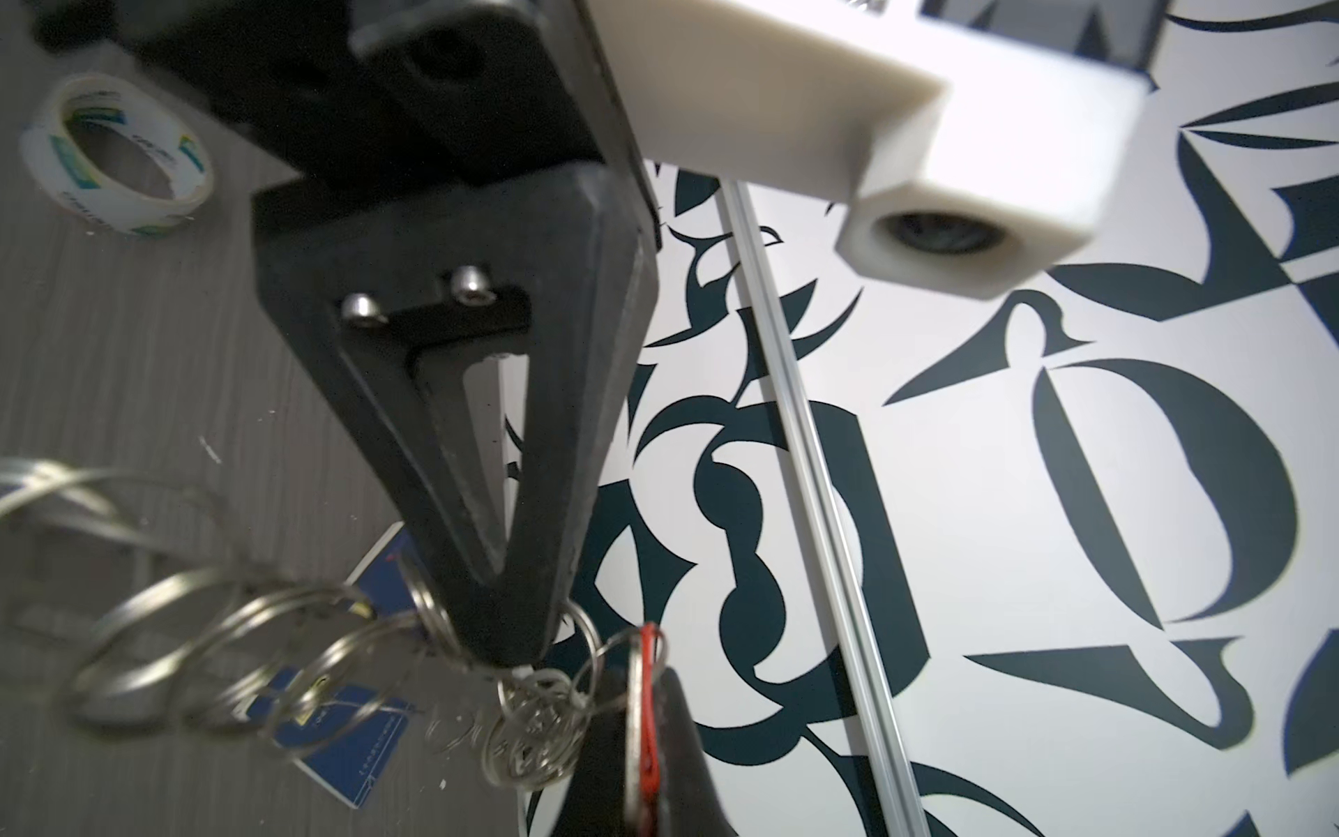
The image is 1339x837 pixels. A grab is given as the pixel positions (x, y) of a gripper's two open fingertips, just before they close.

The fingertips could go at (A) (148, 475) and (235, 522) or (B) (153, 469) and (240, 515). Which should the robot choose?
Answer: A

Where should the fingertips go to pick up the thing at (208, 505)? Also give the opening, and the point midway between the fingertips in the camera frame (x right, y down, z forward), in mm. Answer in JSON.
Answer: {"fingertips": [[174, 520], [215, 481]], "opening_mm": 36, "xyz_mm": [-329, 53, 347]}

